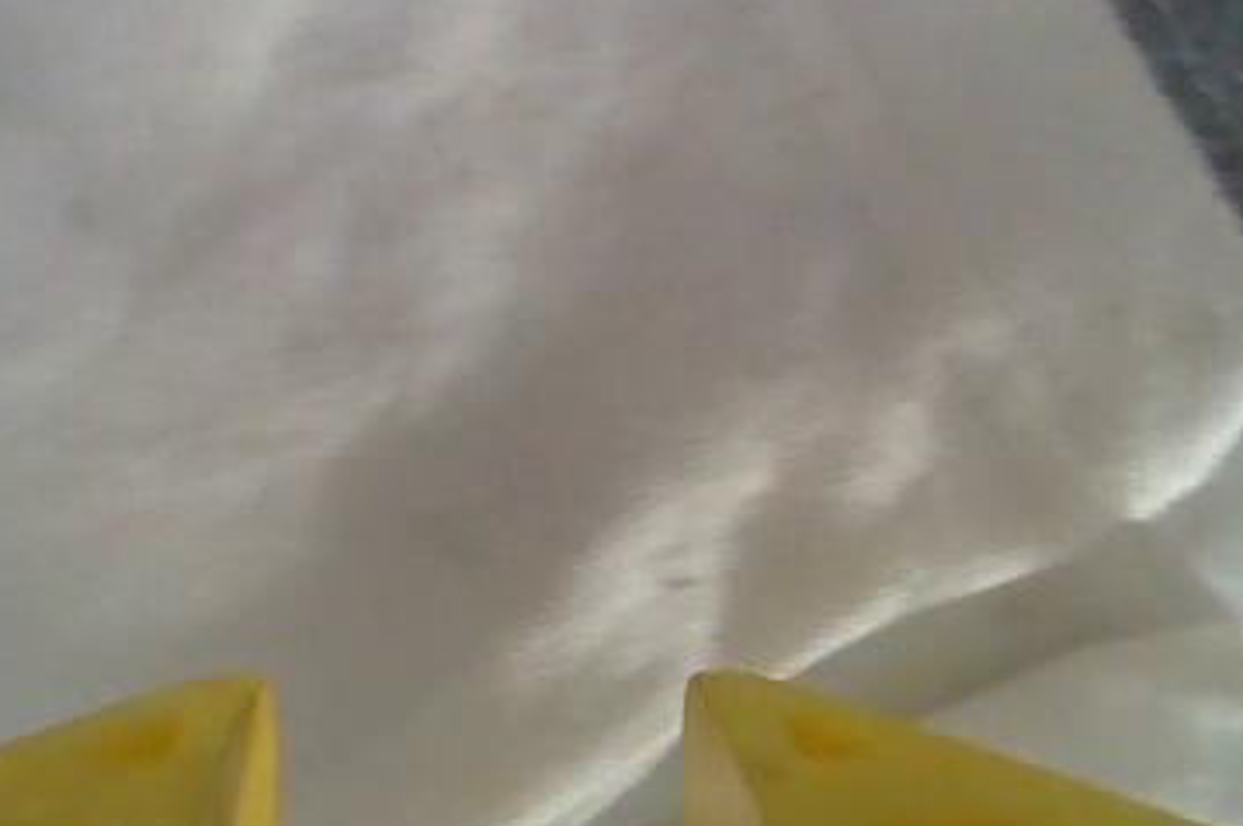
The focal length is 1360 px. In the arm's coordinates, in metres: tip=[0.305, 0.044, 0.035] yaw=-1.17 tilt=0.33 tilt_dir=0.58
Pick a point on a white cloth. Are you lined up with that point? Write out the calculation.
White cloth: at (279, 43)
Going straight down, the gripper lands at: (496, 603)
Gap right in the picture ≈ -0.017 m
Gap up in the picture ≈ 0.046 m
Picture right, in the arm's axes = (cos(yaw), sin(yaw)) = (cos(-1.17), sin(-1.17)) = (0.390, -0.921)
Picture up, in the arm's axes = (-sin(yaw), cos(yaw)) = (0.921, 0.390)
Move = gap right × picture right + gap up × picture up = -0.017 × (0.390, -0.921) + 0.046 × (0.921, 0.390) = (0.036, 0.034) m
New position = tip + move = (0.305, 0.044) + (0.036, 0.034) = (0.341, 0.078) m
Distance to move = √(0.036² + 0.034²) = 0.050 m
Lined up (within 0.02 m)? 0.050 ≥ 0.02, so no
